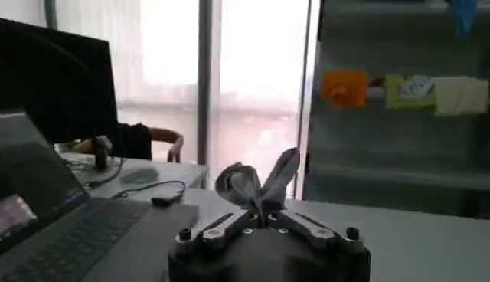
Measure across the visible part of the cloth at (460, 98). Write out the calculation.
Real span ≈ 15.1 cm
Opposite edges: (460, 77), (460, 114)
Apparent span = 114 - 77 = 37 px
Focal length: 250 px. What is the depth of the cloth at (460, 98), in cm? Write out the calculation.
Depth = focal length · real span / apparent span = 250 · 15.1 / 37 = 102.0 cm
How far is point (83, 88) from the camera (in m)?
0.791
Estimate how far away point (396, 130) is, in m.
1.413
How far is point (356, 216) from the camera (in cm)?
57.0
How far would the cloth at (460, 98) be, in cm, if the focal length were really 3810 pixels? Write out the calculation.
Depth = focal length · real span / apparent span = 3810 · 15.1 / 37 = 1554.9 cm
